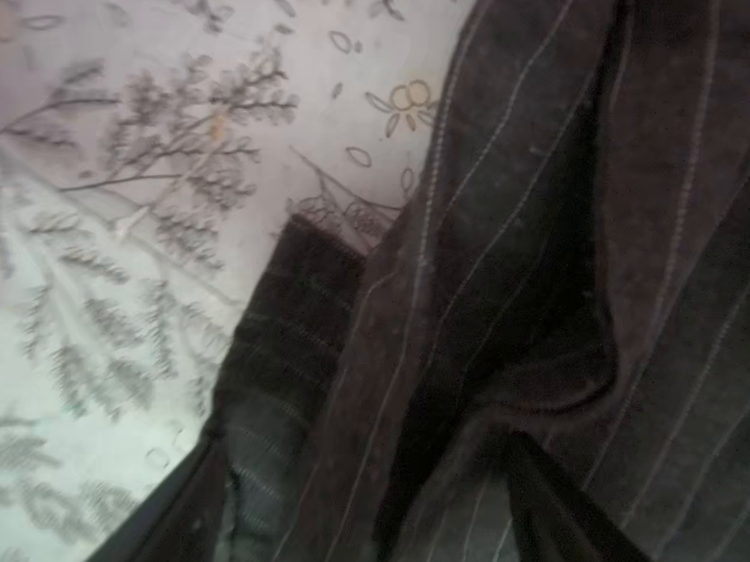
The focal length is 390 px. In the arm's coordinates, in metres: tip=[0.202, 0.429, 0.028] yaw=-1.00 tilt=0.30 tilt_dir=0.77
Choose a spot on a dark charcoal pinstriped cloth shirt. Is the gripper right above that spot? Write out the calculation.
Dark charcoal pinstriped cloth shirt: pixel (697, 368)
Spot straight below the gripper: (365, 425)
Offset right in the picture ≈ 0.074 m
Offset up in the picture ≈ 0.025 m
Picture right, in the arm's axes = (cos(yaw), sin(yaw)) = (cos(-1.00), sin(-1.00)) = (0.540, -0.841)
Picture up, in the arm's axes = (-sin(yaw), cos(yaw)) = (0.841, 0.540)
Move = offset right × picture right + offset up × picture up = 0.074 × (0.540, -0.841) + 0.025 × (0.841, 0.540) = (0.061, -0.049) m
New position = tip + move = (0.202, 0.429) + (0.061, -0.049) = (0.263, 0.380) m
Distance to move = √(0.061² + (-0.049)²) = 0.078 m
Lined up (within 0.02 m)? 0.078 ≥ 0.02, so no
